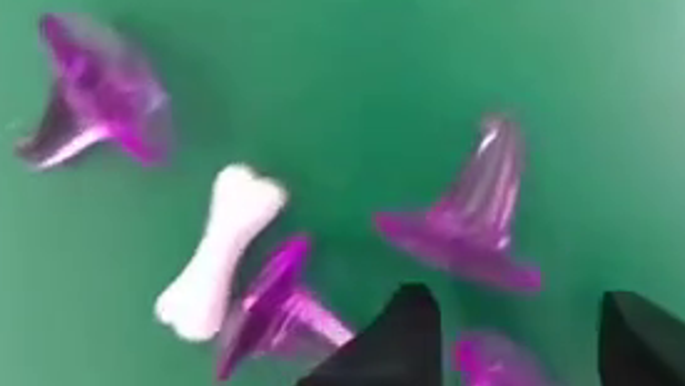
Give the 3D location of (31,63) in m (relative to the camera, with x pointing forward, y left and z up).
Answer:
(0.120, 0.044, 0.018)

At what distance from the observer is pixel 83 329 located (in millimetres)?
125

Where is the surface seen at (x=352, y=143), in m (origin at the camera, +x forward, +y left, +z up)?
(0.115, -0.002, 0.007)

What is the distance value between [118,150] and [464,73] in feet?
0.166

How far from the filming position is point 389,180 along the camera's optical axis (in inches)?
4.51

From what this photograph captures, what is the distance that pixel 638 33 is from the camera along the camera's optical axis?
10.6 cm

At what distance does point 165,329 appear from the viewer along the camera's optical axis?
0.123 m

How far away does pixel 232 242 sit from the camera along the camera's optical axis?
0.384 feet

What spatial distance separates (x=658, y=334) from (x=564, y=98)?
0.122ft

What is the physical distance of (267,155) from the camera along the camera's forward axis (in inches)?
4.61

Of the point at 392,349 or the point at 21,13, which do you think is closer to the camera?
the point at 392,349

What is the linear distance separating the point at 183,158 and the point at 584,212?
0.188ft

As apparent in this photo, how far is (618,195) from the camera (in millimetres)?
110

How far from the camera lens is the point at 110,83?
117 millimetres

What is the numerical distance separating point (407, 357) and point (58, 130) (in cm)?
6.4

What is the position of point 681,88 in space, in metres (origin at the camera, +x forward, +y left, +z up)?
(0.106, -0.047, 0.014)

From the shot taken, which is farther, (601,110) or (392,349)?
(601,110)

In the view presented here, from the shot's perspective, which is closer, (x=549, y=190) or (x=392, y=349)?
(x=392, y=349)

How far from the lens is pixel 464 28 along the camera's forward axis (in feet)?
0.360

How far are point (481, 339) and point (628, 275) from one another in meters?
0.023

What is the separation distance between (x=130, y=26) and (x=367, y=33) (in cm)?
3.3
